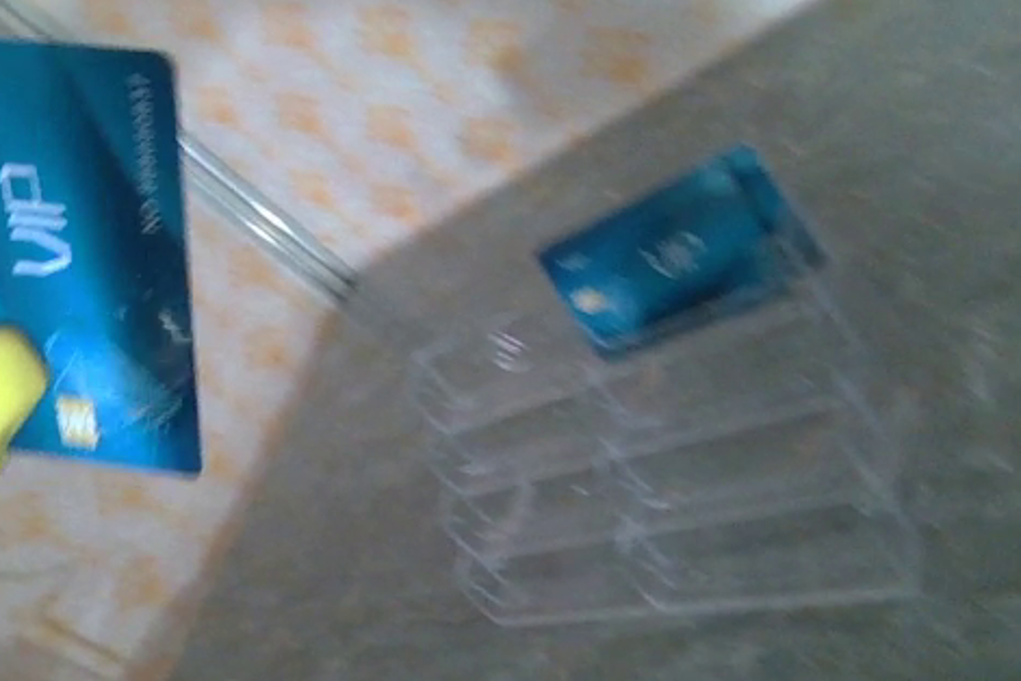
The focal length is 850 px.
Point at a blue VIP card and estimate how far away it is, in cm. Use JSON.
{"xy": [44, 142], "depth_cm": 15.1}
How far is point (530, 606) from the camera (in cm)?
41.5
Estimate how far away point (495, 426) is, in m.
0.457
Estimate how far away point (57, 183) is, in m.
0.155
